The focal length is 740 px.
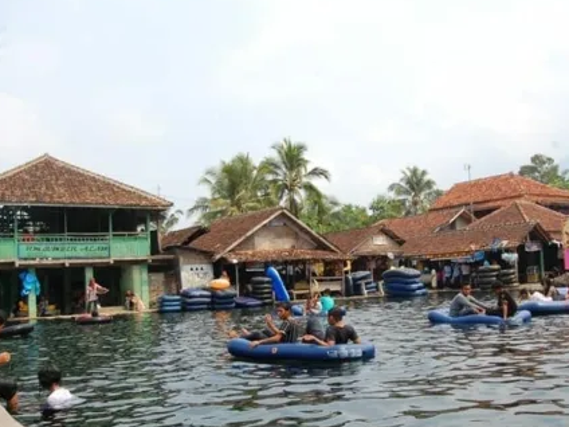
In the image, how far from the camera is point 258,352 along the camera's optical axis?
13.6 meters

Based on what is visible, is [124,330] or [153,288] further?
[153,288]

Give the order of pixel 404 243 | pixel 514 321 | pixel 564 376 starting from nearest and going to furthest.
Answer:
pixel 564 376 → pixel 514 321 → pixel 404 243

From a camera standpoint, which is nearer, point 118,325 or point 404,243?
point 118,325

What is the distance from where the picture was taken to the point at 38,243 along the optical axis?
1227 inches

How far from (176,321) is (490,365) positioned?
16.7 metres

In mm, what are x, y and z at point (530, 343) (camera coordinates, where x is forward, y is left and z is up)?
(14657, -4967, -2611)

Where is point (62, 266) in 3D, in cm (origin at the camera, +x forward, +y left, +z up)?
(3173, 942, -226)

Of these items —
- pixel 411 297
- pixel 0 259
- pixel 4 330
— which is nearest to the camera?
pixel 4 330

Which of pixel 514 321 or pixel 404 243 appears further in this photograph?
pixel 404 243

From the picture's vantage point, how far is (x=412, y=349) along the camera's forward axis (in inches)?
586

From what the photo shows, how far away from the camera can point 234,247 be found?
3571 cm

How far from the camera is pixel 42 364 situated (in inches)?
616

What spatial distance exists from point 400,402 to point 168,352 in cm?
853

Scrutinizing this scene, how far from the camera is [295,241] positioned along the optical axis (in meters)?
38.4

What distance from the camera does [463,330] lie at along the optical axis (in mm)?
17723

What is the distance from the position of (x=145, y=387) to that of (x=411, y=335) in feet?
26.0

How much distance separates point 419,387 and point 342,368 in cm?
234

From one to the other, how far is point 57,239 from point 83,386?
67.9 ft

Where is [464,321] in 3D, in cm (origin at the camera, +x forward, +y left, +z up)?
(1825, -451, -270)

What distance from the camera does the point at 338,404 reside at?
31.6ft

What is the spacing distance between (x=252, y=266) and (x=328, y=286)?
14.9ft

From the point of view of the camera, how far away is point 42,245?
31.2 meters
